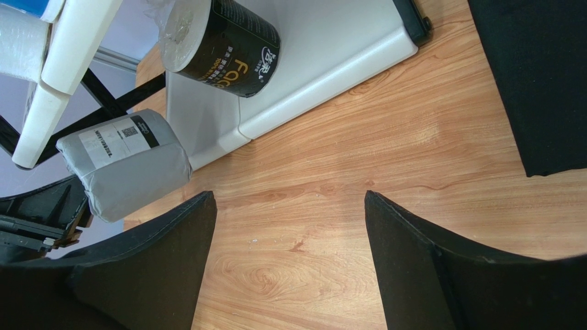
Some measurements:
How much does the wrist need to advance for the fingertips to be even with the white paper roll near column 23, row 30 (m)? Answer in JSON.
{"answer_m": 0.175}
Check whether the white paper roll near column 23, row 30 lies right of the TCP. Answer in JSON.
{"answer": false}
